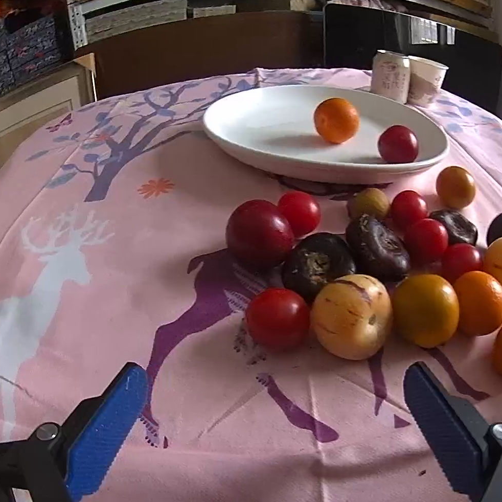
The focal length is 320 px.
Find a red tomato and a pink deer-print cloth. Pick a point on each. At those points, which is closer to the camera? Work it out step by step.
Red tomato: pixel (277, 316), depth: about 14.1 cm
Pink deer-print cloth: pixel (286, 480), depth: about 11.1 cm
Depths: 11.1 < 14.1
Closer: pink deer-print cloth
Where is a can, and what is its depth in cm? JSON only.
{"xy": [391, 67], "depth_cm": 38.7}
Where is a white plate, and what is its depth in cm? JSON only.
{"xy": [263, 127], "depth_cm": 32.4}
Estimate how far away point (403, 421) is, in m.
0.127
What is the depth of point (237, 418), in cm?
13.1
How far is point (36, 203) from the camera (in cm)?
24.9
